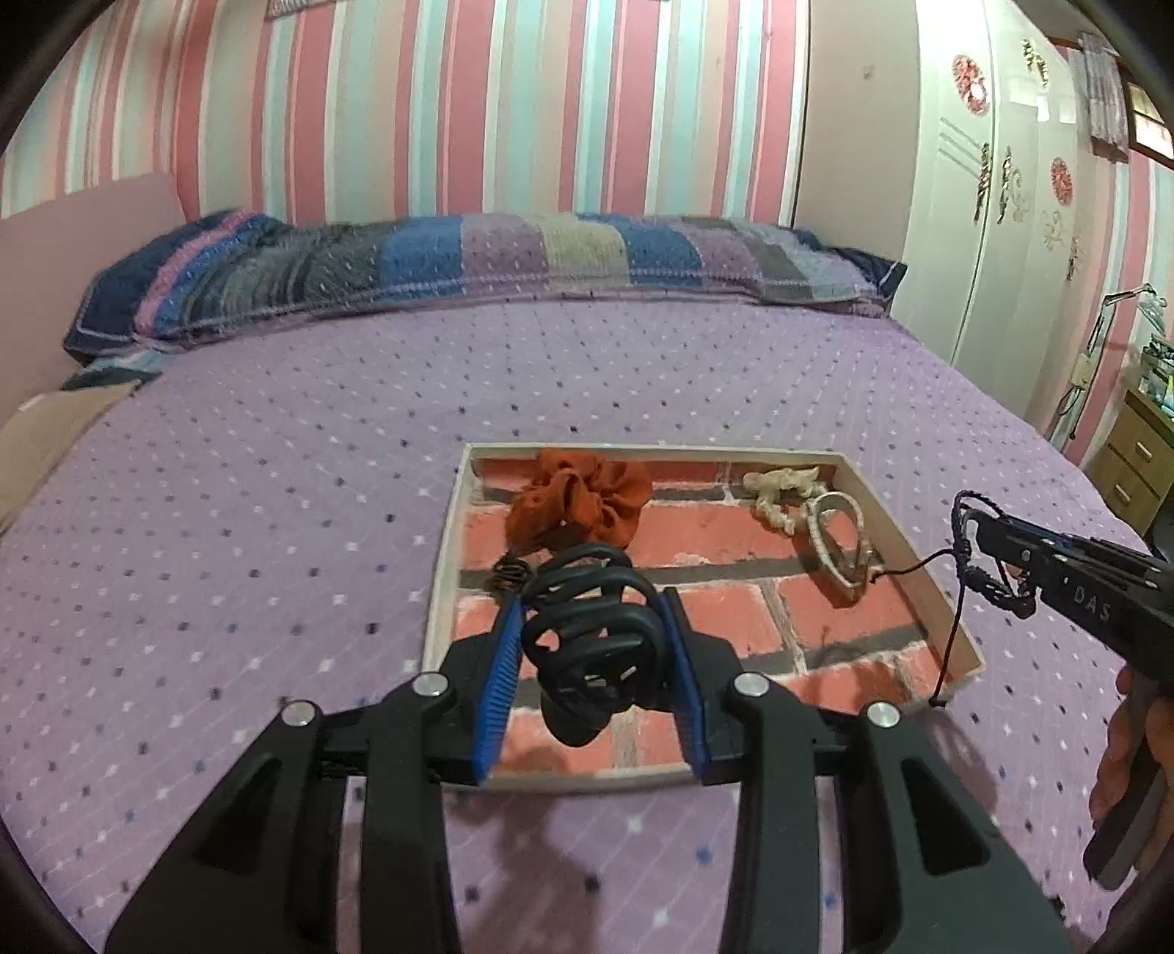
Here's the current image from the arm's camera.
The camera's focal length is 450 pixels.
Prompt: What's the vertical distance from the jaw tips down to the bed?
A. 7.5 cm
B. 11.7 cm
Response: B. 11.7 cm

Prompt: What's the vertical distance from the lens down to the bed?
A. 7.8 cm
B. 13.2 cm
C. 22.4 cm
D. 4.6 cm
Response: C. 22.4 cm

